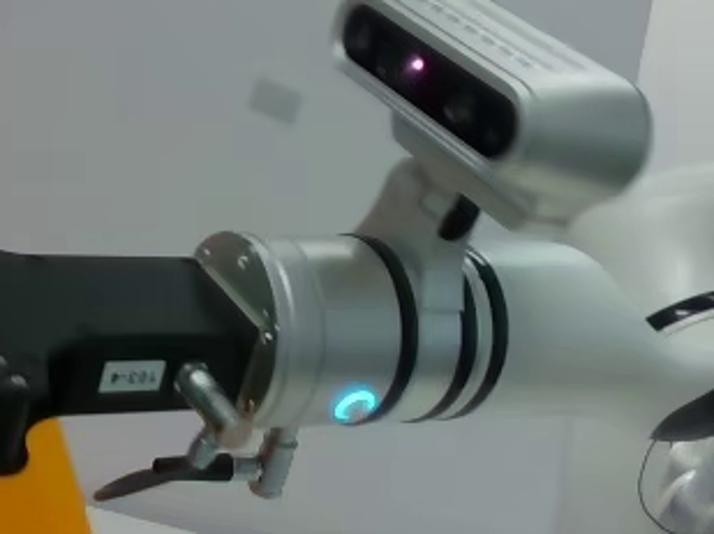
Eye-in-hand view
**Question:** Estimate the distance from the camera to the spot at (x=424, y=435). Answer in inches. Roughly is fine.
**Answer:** 33 inches

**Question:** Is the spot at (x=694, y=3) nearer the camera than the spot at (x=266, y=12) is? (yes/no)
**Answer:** No

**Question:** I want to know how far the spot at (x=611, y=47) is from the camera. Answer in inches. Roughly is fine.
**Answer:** 32 inches

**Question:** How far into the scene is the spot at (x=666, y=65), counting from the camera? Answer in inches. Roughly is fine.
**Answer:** 100 inches

